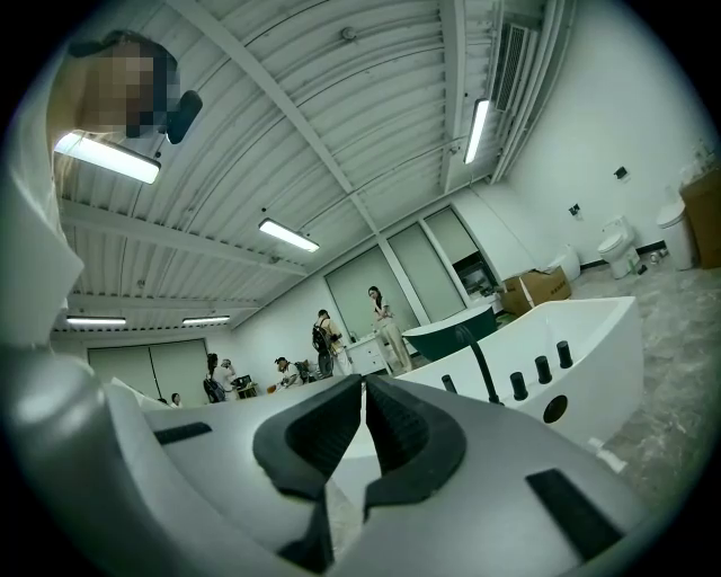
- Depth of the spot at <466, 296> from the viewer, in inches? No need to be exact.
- 123 inches
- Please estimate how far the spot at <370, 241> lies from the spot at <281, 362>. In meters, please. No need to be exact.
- 3.56 meters
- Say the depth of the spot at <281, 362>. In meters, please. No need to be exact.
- 3.64 meters
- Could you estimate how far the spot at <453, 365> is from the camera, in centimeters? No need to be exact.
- 104 centimeters
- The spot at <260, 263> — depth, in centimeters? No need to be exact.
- 270 centimeters
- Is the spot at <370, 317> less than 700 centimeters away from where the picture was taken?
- yes
